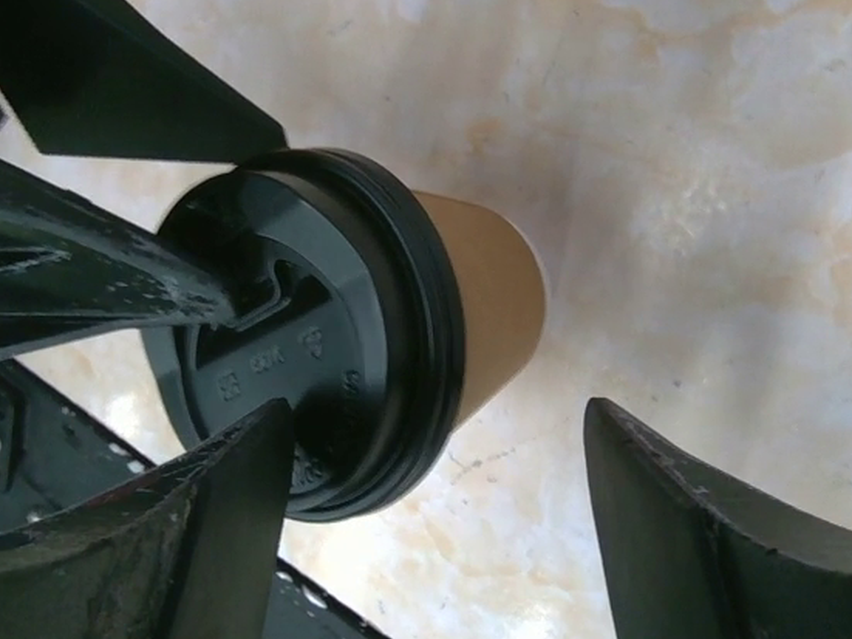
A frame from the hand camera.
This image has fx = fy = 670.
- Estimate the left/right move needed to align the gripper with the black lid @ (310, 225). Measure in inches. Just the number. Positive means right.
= -1.0
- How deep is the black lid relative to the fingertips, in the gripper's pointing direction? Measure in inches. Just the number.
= 0.9
